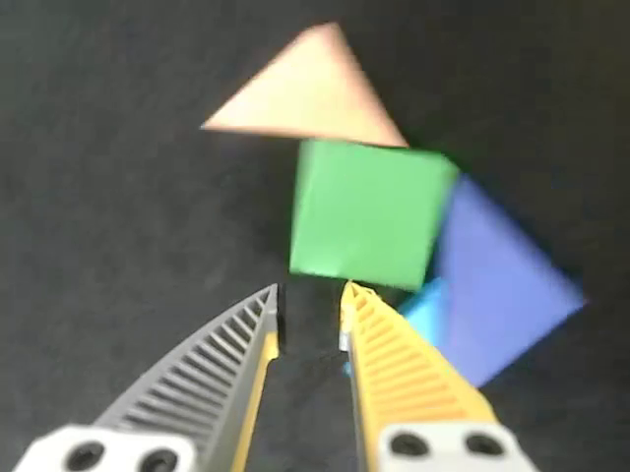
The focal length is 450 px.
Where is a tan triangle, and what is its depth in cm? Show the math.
Pixel: (309, 92)
Endpoints: (304, 136), (313, 27)
Span in the image = √((313 - 304)² + (136 - 27)²) = 109 px
Physical span ≈ 2.6 cm
Depth = focal length · physical span / span in the image = 450 · 2.6 / 109 = 10.7 cm
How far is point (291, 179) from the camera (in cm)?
11.9
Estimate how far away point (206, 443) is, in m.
0.08
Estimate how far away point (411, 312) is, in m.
0.12
